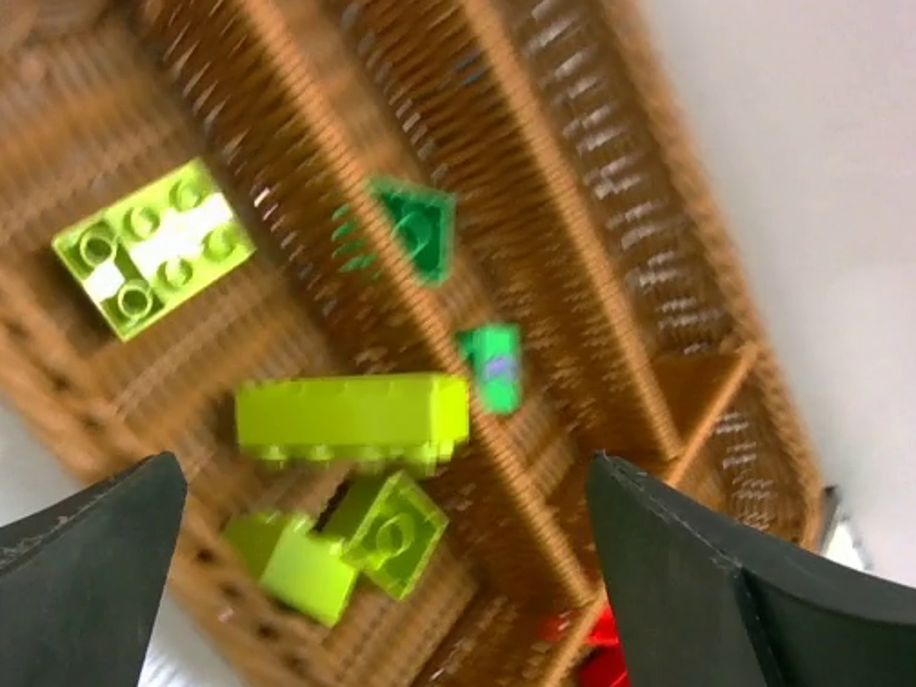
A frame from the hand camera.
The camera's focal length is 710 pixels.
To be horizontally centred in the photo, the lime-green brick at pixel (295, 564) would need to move right.
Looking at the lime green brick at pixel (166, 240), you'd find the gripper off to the right in this shot.
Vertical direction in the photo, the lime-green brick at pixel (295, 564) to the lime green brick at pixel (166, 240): up.
